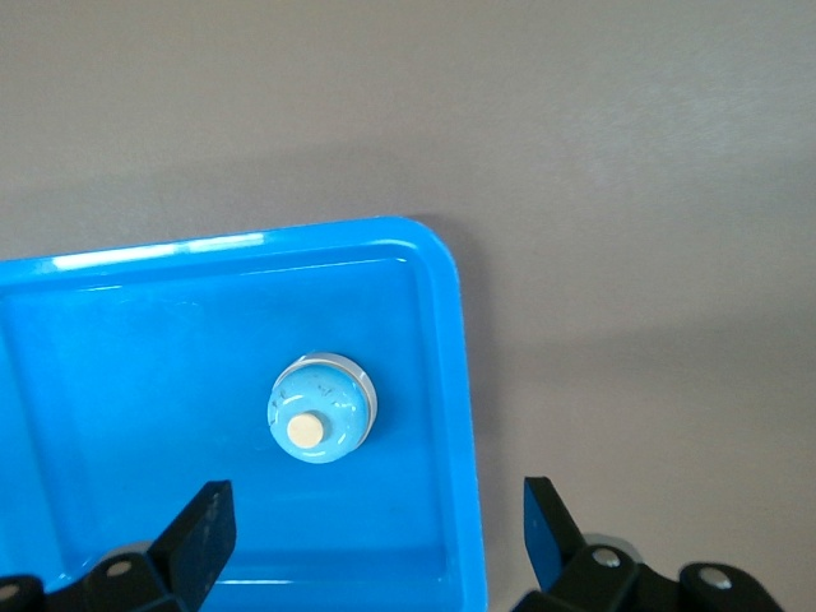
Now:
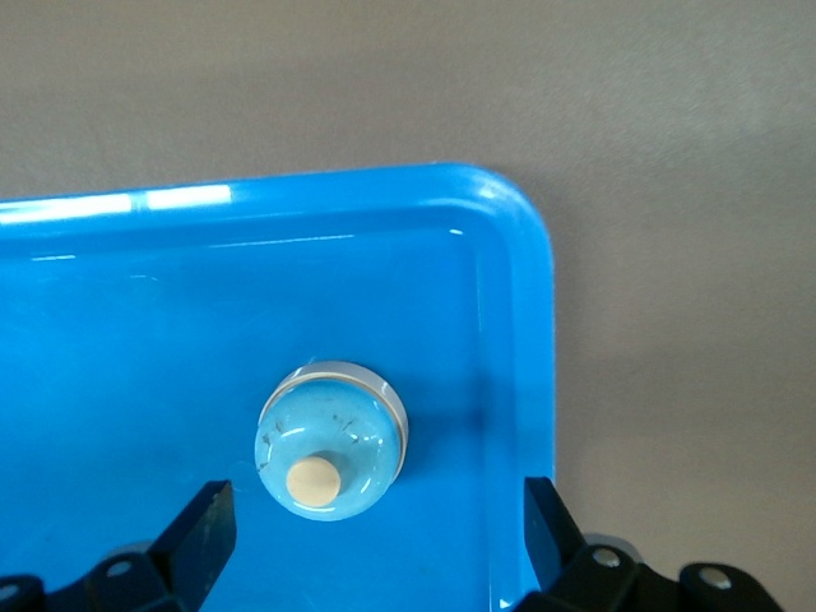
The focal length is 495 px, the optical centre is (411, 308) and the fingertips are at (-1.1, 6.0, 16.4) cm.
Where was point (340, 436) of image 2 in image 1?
[323, 400]
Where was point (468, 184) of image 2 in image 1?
[401, 230]
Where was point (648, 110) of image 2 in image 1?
[528, 173]
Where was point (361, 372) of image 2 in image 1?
[342, 361]
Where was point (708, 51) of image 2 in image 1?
[565, 134]
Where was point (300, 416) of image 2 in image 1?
[296, 386]
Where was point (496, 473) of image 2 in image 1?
[439, 433]
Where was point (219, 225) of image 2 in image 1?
[241, 260]
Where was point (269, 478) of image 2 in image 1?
[276, 431]
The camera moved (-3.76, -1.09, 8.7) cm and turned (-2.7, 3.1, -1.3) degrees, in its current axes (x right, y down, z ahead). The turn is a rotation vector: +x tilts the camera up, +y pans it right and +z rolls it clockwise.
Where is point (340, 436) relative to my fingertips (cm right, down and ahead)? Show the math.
In image 1: (323, 400)
Lens distortion: small
Without the rotation = (323, 400) rotated by (2.7, -3.1, 1.3) degrees = (294, 375)
Shift in y = 375 − 436 = -61 px
Pixels from centre = 375 − 308 = 67 px
Depth = (focal length × move down − pixels from centre × move ahead) / shift = (495 × (-1.09) − 67 × 8.7) / (-61) = (-539.55 − 582.9) / (-61) = -1122.45 / (-61) = 18.4 cm
Right of the camera = (x − centre x) × depth / focal length = (340 − 411) × 18.4 / 495 = -2.6 cm
Down from the camera = (y − centre y) × depth / focal length = (436 − 308) × 18.4 / 495 = 4.8 cm
From the fingertips = (right, down, depth) − fingertips = (-2.6, 4.8, 18.4) − (-1.1, 6.0, 16.4) = (-1.5, -1.2, 2.0) cm
Between the fingers? no
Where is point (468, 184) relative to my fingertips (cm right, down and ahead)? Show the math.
In image 1: (401, 230)
Lens distortion: small
Without the rotation = (401, 230) rotated by (2.7, -3.1, 1.3) degrees = (376, 205)
Shift in x = 376 − 468 = -92 px
Pixels from centre = 376 − 411 = -35 px
Depth = (focal length × move right − pixels from centre × move ahead) / shift = (495 × (-3.76) − (-35) × 8.7) / (-92) = (-1861.2 − (-304.5)) / (-92) = -1556.7 / (-92) = 16.9 cm
Right of the camera = (x − centre x) × depth / focal length = (468 − 411) × 16.9 / 495 = 1.9 cm
Down from the camera = (y − centre y) × depth / focal length = (184 − 308) × 16.9 / 495 = -4.2 cm
From the fingertips = (right, down, depth) − fingertips = (1.9, -4.2, 16.9) − (-1.1, 6.0, 16.4) = (3.0, -10.2, 0.5) cm
Between the fingers? no
